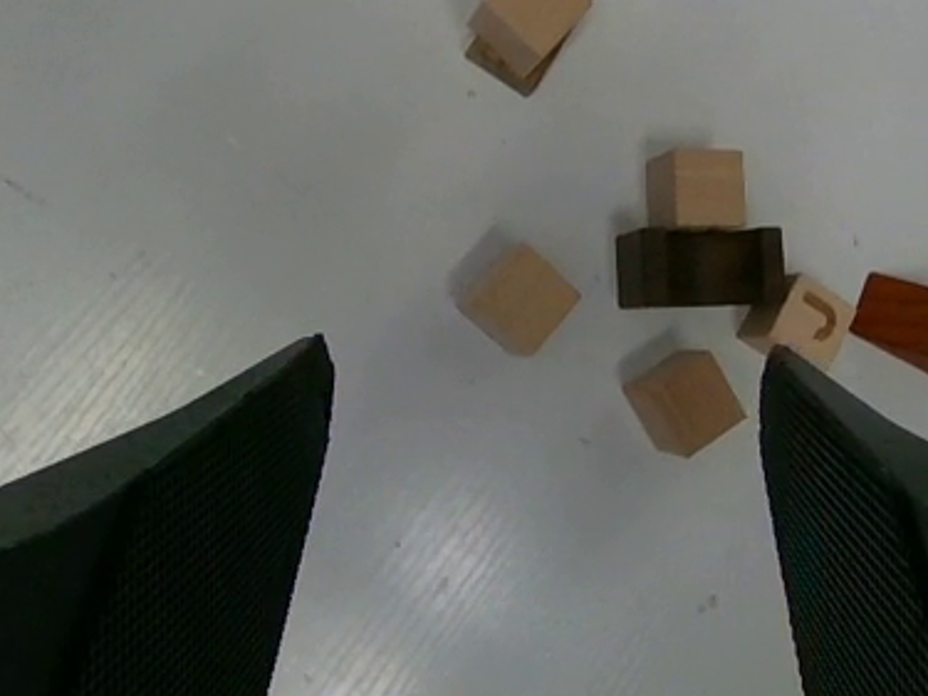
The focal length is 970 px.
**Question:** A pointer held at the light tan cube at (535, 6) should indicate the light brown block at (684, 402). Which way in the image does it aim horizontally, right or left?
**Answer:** right

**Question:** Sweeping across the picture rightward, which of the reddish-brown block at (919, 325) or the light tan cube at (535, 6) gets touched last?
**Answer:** the reddish-brown block

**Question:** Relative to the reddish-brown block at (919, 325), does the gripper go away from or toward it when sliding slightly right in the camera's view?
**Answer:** toward

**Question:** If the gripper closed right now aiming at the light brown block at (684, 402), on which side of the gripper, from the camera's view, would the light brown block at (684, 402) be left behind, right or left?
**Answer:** right

